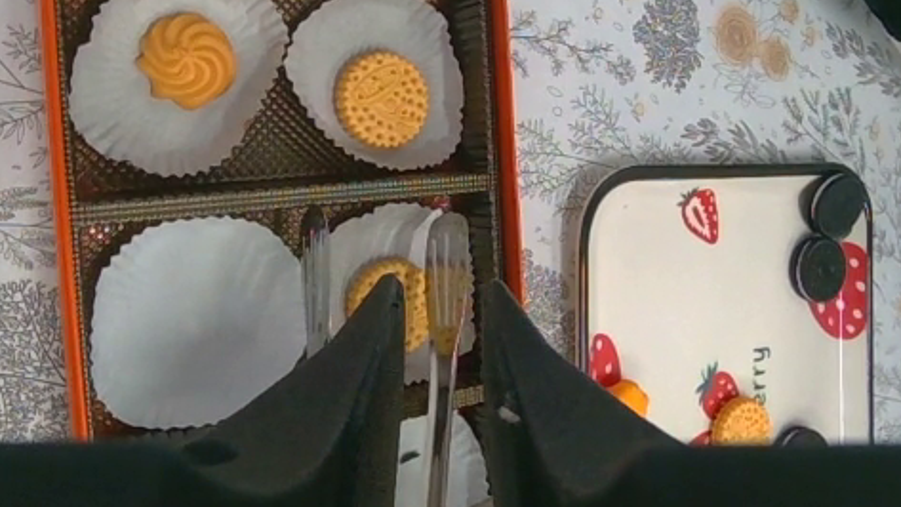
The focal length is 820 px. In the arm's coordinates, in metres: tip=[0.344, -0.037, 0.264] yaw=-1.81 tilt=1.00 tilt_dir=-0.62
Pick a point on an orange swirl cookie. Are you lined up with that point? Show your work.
Orange swirl cookie: pixel (187, 52)
Going straight down, the gripper lands at: (177, 237)
Error right in the picture ≈ 0.002 m
Error up in the picture ≈ 0.080 m
Picture right, in the arm's axes = (cos(yaw), sin(yaw)) = (cos(-1.81), sin(-1.81)) = (-0.237, -0.972)
Picture up, in the arm's axes = (-sin(yaw), cos(yaw)) = (0.972, -0.237)
Move = error right × picture right + error up × picture up = 0.002 × (-0.237, -0.972) + 0.080 × (0.972, -0.237) = (0.077, -0.021) m
Target = tip + move = (0.344, -0.037) + (0.077, -0.021) = (0.421, -0.058) m
Distance to move = √(0.077² + (-0.021)²) = 0.080 m
Lined up (within 0.02 m)? 0.080 ≥ 0.02, so no
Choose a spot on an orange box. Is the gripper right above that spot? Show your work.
Orange box: pixel (288, 172)
Going straight down, the gripper lands at: (177, 237)
Error right in the picture ≈ 0.053 m
Error up in the picture ≈ 0.029 m
Picture right, in the arm's axes = (cos(yaw), sin(yaw)) = (cos(-1.81), sin(-1.81)) = (-0.237, -0.972)
Picture up, in the arm's axes = (-sin(yaw), cos(yaw)) = (0.972, -0.237)
Move = error right × picture right + error up × picture up = 0.053 × (-0.237, -0.972) + 0.029 × (0.972, -0.237) = (0.016, -0.058) m
Target = tip + move = (0.344, -0.037) + (0.016, -0.058) = (0.360, -0.095) m
Distance to move = √(0.016² + (-0.058)²) = 0.060 m
Lined up (within 0.02 m)? 0.060 ≥ 0.02, so no
